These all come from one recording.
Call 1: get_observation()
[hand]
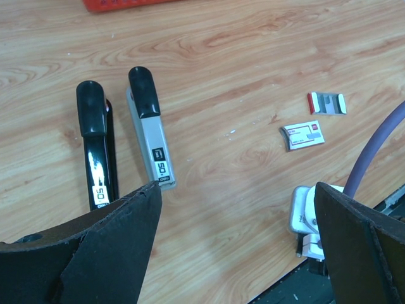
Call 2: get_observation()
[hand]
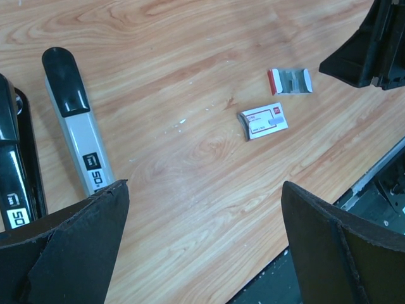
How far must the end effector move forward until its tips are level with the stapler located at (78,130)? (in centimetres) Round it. 9 centimetres
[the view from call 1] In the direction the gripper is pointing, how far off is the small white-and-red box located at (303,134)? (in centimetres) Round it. 22 centimetres
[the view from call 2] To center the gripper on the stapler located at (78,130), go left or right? left
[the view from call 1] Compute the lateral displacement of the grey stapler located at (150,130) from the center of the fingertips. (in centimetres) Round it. left 10 centimetres
